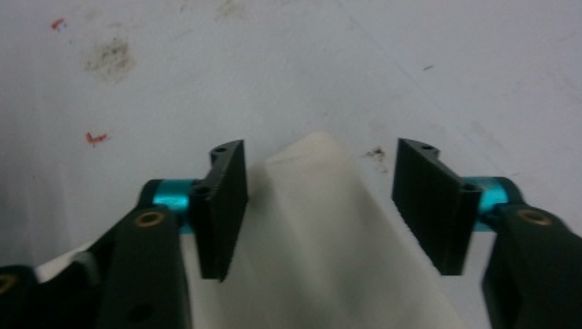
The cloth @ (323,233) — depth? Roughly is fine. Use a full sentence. The cloth @ (323,233) sits 12 cm from the camera.
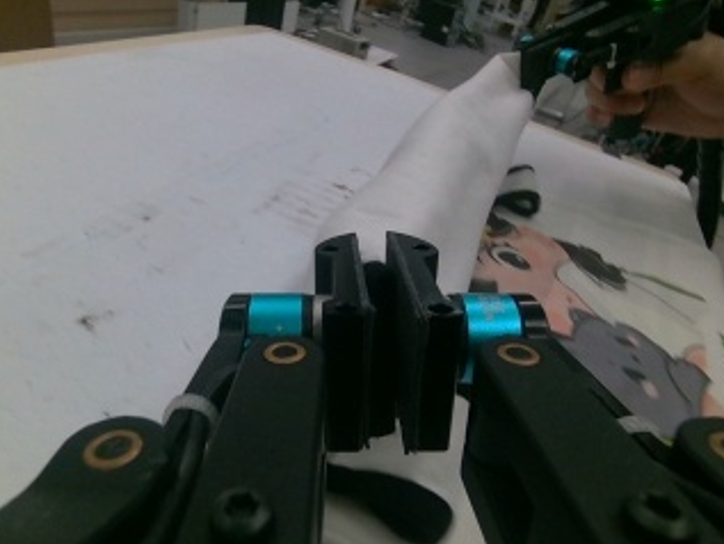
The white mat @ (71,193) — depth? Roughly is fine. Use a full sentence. The white mat @ (71,193) sits 24 cm from the camera.
